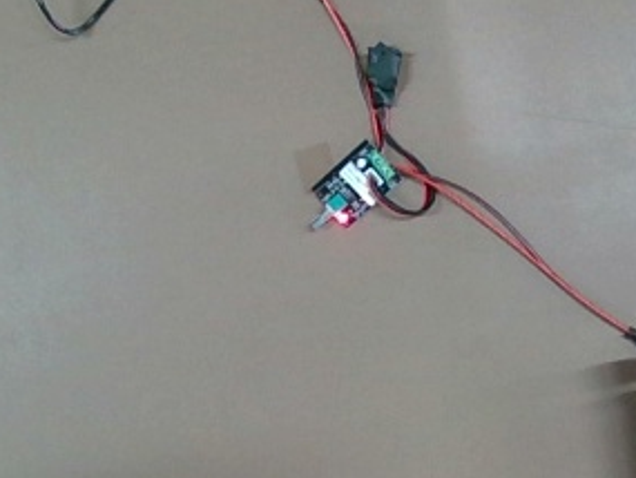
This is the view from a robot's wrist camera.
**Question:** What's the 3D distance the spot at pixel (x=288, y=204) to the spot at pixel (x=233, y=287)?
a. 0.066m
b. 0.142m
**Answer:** a.

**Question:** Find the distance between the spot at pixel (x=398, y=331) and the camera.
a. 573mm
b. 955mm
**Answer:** a.

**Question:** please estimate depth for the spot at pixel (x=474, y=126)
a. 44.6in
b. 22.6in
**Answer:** b.

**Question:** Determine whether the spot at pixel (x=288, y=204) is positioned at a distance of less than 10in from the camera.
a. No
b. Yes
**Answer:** a.

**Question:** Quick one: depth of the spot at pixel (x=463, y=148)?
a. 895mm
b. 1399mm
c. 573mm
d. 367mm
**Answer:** c.

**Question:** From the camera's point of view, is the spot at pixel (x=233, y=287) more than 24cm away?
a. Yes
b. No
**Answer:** a.

